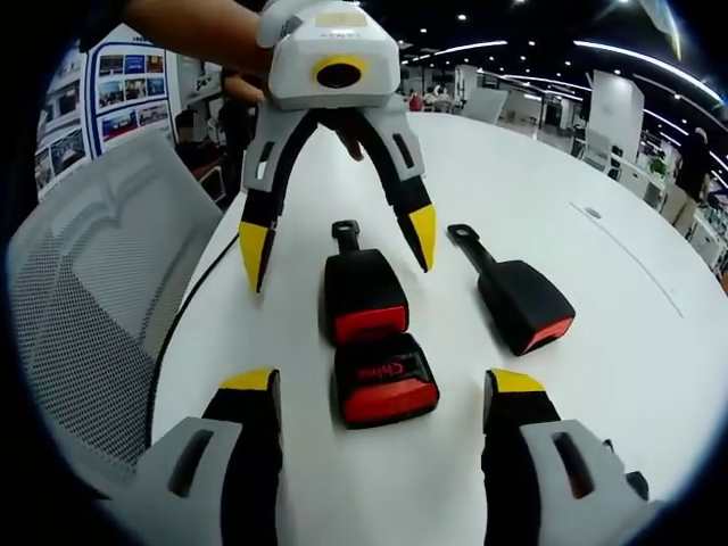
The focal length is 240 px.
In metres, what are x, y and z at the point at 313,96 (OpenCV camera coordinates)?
(-0.031, -0.094, 0.104)

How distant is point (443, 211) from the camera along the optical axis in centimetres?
28.8

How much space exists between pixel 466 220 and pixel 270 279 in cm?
22.8

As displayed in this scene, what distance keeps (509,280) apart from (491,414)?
0.349ft

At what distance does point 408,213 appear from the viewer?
0.529 feet

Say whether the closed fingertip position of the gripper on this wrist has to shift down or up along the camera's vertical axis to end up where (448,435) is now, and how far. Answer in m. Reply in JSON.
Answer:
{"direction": "down", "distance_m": 0.029}

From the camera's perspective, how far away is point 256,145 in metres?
0.128

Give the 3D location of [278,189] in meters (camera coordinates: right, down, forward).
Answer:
(-0.062, -0.053, 0.146)

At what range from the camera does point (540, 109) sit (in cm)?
382.7

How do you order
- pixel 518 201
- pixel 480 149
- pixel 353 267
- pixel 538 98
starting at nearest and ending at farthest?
pixel 353 267
pixel 518 201
pixel 480 149
pixel 538 98

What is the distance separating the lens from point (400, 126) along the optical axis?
0.140 m

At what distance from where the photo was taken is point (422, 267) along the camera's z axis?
184 mm

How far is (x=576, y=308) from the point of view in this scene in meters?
0.158

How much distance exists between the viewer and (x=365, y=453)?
10.0cm

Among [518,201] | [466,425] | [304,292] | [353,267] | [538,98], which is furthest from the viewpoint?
[538,98]

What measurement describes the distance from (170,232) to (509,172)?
2.008ft

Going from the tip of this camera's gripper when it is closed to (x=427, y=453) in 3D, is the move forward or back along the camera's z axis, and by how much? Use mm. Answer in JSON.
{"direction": "back", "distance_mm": 27}

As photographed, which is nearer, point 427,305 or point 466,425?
point 466,425

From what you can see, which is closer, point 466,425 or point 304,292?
point 466,425

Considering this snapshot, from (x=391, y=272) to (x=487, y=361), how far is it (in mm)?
89

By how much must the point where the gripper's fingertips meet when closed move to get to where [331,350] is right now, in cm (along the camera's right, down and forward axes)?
(-3.0, -0.8, 2.7)

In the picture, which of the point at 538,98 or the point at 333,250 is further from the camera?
the point at 538,98

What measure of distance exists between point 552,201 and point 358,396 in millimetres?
425

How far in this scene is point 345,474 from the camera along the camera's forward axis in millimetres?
90

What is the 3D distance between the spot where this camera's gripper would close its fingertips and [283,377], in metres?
0.061

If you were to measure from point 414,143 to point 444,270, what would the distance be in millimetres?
111

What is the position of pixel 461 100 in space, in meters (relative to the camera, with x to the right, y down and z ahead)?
(1.979, -3.692, 4.067)
